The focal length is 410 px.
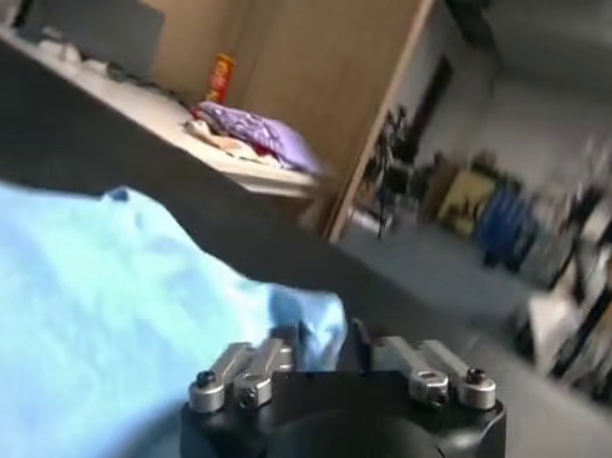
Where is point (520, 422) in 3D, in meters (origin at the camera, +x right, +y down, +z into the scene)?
(0.124, 0.112, 0.233)

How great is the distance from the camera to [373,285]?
1.218ft

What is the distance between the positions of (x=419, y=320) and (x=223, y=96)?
1.376m

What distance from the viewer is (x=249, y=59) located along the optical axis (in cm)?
145.9

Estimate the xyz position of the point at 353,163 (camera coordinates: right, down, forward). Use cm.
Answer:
(11.9, -16.4, 103.4)

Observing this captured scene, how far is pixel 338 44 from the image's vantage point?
1357mm

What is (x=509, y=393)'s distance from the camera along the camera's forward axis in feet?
0.842

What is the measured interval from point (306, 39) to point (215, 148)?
28.81 inches

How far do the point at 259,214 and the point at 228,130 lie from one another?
44.6cm

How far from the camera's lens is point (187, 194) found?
1.719 feet

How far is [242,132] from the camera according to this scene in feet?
2.964

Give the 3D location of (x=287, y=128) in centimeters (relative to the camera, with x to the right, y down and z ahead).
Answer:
(-4.6, -25.1, 103.3)

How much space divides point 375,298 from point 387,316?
0.028 metres

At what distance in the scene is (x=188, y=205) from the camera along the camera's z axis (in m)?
0.487

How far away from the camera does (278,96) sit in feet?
4.819

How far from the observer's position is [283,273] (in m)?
0.368
